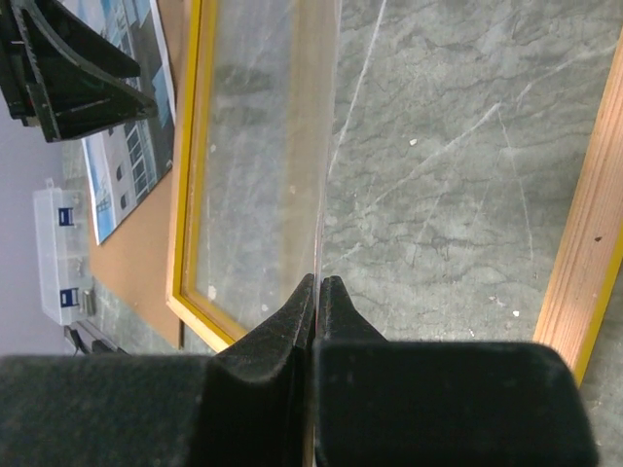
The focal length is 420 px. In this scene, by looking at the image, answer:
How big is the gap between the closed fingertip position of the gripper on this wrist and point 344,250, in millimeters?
107

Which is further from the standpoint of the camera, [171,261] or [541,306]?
[171,261]

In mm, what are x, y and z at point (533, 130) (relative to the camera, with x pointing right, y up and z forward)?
(92, 43, 168)

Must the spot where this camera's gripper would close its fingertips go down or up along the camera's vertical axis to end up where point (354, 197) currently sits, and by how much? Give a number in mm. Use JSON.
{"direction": "up", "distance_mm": 39}

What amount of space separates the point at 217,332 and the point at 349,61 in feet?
0.759

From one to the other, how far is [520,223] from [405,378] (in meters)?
0.166

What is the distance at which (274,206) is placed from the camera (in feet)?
0.997

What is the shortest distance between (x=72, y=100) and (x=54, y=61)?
3.0cm

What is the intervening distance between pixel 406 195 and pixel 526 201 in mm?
62

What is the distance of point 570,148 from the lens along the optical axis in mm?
158

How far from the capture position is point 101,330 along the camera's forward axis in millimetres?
639

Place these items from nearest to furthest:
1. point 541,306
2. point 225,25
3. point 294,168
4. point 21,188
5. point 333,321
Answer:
point 333,321 → point 541,306 → point 294,168 → point 225,25 → point 21,188

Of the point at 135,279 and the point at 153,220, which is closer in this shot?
the point at 153,220

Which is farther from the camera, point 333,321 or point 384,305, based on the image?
point 384,305

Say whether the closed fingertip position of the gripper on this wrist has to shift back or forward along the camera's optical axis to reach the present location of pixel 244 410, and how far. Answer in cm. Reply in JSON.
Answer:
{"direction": "back", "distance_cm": 10.5}

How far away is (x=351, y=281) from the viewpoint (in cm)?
25.2

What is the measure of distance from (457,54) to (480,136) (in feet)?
0.134

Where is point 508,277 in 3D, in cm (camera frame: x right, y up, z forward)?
(8.7, -2.0, 18.0)

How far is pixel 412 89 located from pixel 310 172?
0.088 metres

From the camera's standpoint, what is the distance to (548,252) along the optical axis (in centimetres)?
16.7

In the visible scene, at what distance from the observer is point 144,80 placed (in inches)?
17.71

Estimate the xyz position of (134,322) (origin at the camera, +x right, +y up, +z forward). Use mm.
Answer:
(-216, -109, 533)

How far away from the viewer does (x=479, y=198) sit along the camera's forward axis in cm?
18.8

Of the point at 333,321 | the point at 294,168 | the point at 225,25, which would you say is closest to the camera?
the point at 333,321

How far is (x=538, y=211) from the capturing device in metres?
0.169

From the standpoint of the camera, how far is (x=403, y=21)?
212mm

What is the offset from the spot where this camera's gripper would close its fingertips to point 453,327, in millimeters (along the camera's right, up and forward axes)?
(65, -28, 53)
